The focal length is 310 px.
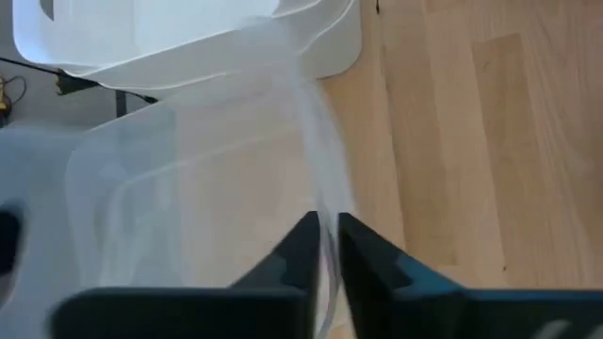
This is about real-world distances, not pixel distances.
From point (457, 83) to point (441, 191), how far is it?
12.3 centimetres

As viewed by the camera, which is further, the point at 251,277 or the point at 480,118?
the point at 480,118

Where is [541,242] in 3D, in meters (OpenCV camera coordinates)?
(0.242, 0.072, 0.308)

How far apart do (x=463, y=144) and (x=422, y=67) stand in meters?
0.100

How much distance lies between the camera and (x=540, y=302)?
3.4 centimetres

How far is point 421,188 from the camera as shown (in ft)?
1.143

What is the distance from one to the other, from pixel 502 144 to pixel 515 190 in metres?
0.050

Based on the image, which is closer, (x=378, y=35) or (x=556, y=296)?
(x=556, y=296)

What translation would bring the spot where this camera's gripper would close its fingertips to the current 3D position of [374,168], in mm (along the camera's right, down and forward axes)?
(74, -24, 256)

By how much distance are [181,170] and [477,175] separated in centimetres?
29.9

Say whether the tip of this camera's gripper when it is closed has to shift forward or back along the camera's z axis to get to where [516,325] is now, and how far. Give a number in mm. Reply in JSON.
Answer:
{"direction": "back", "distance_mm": 74}

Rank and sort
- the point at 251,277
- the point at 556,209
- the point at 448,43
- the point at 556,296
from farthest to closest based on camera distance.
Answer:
the point at 448,43 → the point at 556,209 → the point at 251,277 → the point at 556,296

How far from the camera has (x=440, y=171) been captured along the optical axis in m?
0.342

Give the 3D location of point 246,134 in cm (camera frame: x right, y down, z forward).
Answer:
(-4.0, -2.6, 21.1)

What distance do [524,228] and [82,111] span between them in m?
2.053

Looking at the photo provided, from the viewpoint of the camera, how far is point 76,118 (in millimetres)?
1703

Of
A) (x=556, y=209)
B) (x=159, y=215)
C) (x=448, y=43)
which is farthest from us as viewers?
(x=448, y=43)

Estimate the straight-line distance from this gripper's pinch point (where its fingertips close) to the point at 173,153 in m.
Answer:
0.152

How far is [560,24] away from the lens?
311mm

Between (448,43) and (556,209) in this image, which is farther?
(448,43)

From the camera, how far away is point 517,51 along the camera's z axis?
0.322 m

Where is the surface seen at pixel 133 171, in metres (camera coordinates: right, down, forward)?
(-0.123, 0.000, 0.219)

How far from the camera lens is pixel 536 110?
315mm

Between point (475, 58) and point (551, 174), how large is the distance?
0.145 m

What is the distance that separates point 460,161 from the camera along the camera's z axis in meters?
0.337

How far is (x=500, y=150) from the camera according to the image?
0.324 metres

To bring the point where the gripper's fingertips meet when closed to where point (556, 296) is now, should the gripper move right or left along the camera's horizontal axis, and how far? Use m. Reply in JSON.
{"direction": "right", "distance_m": 0.019}
